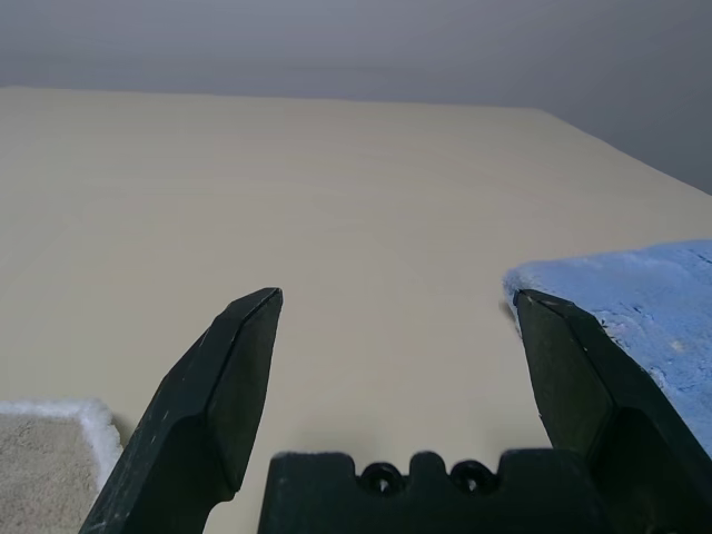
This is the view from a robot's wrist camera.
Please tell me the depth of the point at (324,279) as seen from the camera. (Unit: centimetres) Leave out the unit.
29
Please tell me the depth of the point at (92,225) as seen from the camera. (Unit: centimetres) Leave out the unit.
35
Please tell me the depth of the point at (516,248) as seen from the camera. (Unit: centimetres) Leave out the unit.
34
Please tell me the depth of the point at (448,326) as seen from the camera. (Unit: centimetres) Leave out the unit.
25
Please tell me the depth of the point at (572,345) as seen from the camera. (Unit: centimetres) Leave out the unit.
9
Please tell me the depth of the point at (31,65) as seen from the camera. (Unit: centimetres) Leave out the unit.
92
